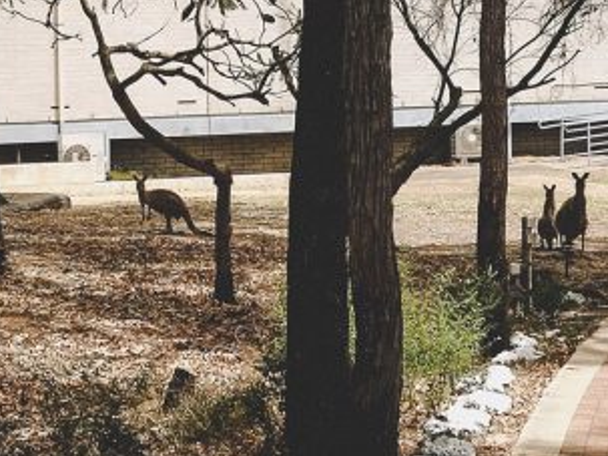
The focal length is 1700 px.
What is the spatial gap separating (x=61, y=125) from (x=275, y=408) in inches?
756

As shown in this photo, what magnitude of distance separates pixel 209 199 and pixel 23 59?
6.72 metres

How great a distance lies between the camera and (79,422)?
27.5 feet

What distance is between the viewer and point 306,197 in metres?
8.13

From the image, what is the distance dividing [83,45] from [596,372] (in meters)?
18.6

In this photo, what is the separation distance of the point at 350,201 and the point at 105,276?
22.7 feet

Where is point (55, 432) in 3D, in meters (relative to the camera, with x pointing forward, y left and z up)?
(8.86, 1.29, -1.06)

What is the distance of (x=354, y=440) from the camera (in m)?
7.76

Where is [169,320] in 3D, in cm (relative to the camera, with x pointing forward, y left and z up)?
(1271, 100, -69)

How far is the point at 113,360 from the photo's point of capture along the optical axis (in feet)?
36.8

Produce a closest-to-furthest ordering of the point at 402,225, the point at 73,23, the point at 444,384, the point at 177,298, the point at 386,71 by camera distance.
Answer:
the point at 386,71 → the point at 444,384 → the point at 177,298 → the point at 402,225 → the point at 73,23

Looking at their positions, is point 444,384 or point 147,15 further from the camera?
point 147,15

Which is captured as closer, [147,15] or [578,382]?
[578,382]

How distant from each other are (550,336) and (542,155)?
19805 millimetres

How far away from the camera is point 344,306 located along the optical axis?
817 cm

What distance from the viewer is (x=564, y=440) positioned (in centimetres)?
938

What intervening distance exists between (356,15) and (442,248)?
429 inches

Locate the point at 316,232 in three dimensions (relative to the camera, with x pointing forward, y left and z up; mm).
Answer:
(8131, -58, -19)

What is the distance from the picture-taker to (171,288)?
14.0 meters

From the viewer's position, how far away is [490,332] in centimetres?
1253

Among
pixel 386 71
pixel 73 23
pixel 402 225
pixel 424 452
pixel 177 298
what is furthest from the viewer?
pixel 73 23

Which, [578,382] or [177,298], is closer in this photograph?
[578,382]

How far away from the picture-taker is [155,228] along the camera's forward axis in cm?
1817
